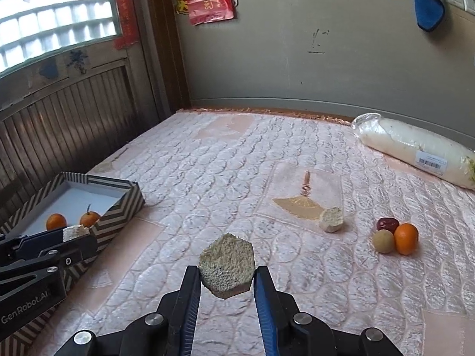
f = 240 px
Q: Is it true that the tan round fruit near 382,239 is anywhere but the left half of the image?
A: yes
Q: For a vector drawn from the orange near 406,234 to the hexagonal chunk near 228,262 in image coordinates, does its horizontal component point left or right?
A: left
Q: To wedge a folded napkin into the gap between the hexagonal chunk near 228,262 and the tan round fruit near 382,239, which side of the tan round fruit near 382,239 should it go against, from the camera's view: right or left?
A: left
